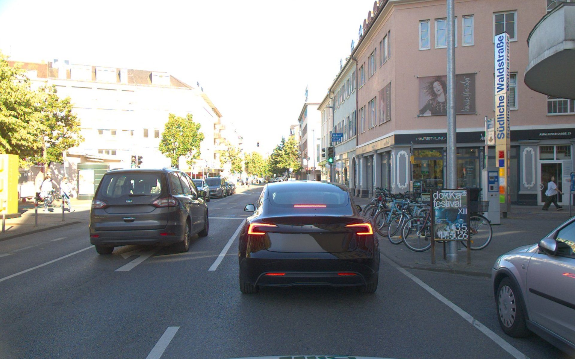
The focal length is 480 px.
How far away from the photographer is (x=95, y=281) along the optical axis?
723cm

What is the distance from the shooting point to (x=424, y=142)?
1056 inches

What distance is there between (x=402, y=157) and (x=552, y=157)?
781 cm

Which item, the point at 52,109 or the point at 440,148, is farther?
the point at 52,109

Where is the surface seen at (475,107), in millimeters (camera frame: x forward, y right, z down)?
(26068, 9876, -3564)

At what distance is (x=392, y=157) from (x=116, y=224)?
21009mm

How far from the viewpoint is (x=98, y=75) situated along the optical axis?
7930cm

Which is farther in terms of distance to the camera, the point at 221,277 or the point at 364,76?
the point at 364,76

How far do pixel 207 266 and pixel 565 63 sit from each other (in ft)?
26.9

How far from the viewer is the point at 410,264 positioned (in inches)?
336

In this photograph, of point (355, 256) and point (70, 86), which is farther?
point (70, 86)

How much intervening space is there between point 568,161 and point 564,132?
1.44 metres

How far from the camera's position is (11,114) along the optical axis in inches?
774

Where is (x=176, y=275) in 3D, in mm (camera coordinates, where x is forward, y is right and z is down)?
(7745, -1849, 1504)

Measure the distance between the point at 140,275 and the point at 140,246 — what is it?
7.19ft

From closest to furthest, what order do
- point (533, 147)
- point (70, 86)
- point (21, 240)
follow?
point (21, 240), point (533, 147), point (70, 86)

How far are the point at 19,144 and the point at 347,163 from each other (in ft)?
99.6

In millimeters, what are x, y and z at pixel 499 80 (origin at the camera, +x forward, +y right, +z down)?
(17097, 7342, -3235)

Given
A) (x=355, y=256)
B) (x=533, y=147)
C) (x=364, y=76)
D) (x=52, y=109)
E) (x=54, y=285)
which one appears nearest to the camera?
(x=355, y=256)

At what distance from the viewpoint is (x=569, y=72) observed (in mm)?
10844

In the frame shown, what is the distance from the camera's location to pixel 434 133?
87.4 ft

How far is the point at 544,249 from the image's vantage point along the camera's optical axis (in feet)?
13.9

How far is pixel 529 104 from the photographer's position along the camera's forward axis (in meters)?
25.2
